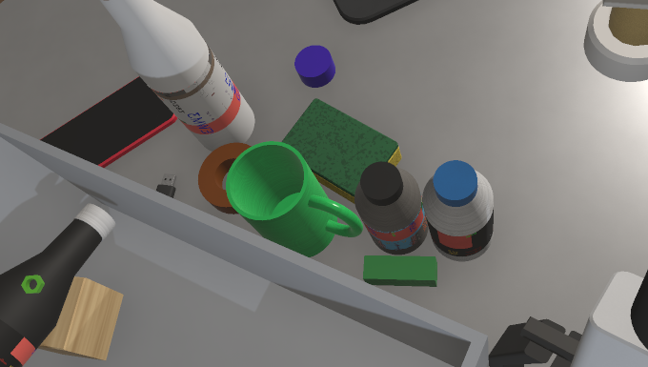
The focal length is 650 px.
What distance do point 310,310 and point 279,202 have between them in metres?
0.104

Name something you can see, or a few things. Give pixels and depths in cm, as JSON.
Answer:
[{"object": "block", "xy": [85, 321], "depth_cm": 54.0}, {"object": "bottle", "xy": [391, 208], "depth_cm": 47.4}, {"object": "mug", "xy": [275, 188], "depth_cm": 56.9}, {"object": "sponge", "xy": [339, 147], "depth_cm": 56.8}]

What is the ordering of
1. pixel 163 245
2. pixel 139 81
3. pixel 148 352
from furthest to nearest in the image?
pixel 139 81
pixel 163 245
pixel 148 352

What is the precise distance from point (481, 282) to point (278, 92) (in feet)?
0.888

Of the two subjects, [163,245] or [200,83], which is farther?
[163,245]

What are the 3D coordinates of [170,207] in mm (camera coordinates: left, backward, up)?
(100, -422, -16)

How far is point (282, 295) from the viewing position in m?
0.557

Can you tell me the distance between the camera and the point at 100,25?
0.735 meters

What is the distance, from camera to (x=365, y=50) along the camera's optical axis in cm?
63.8

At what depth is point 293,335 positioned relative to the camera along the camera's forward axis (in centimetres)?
54.2

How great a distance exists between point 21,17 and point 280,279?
0.495m

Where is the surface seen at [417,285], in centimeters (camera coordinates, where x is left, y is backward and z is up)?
(-7.8, -53.3, -8.4)

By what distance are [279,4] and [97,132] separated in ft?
0.760

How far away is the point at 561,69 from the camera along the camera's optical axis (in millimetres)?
581

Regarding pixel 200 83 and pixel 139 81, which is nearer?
pixel 200 83

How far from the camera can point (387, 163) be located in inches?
18.51

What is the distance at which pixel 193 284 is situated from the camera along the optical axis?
0.581m

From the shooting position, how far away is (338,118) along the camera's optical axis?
0.579 metres
